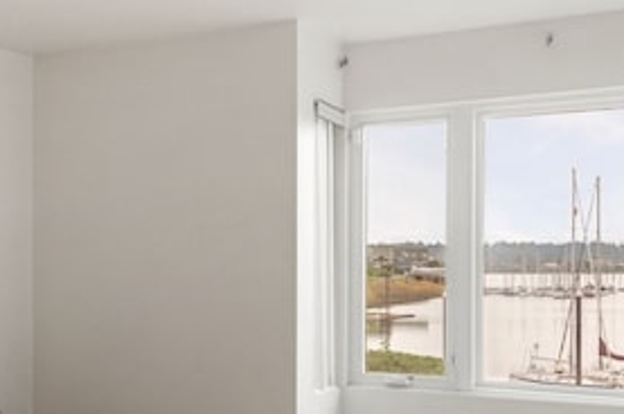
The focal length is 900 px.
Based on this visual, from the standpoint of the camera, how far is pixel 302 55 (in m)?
4.83

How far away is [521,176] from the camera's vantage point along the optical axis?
5137 mm

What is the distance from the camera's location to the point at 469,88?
510 centimetres

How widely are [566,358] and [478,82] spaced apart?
153 centimetres

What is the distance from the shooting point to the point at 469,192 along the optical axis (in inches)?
203

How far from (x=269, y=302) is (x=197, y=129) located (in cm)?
104

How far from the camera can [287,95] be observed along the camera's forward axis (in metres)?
4.78

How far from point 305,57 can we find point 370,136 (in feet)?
2.47

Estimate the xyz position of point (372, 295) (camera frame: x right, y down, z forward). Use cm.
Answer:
(34, 52, 530)

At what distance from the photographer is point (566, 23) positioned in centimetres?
495

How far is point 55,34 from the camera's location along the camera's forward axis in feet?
16.1

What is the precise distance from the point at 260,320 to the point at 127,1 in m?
1.75

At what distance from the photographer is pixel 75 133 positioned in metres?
5.30

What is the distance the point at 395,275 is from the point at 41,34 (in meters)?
2.40

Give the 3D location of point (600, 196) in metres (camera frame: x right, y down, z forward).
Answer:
(1.45, -0.04, 5.00)

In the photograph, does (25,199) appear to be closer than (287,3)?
No

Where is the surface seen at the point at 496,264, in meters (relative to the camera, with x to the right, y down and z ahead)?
(0.98, 0.32, 5.14)

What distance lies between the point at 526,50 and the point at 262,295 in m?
1.86

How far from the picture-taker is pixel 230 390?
478cm
